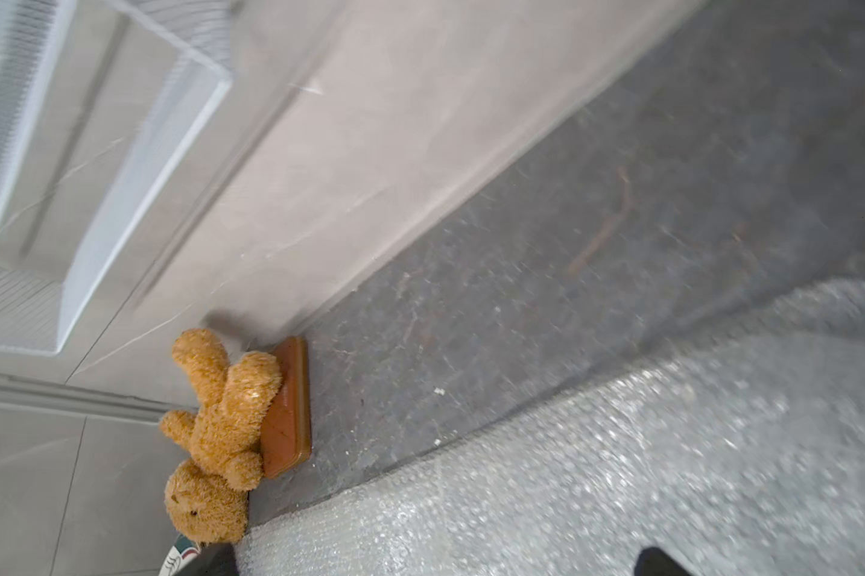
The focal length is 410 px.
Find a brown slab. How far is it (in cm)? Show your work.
Location: (286, 434)
Edges: (285, 340), (285, 471)
Size in the image = 471 - 340 = 131 px
True size: about 19.2 cm
Distance = focal length * true size / size in the image = 410 * 19.2 / 131 = 60.1 cm
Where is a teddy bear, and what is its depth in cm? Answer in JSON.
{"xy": [214, 479], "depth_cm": 60.4}
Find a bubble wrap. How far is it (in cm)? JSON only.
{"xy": [825, 466], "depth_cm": 25.2}
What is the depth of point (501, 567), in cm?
35.9
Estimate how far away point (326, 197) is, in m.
0.531
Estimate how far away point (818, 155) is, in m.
0.302
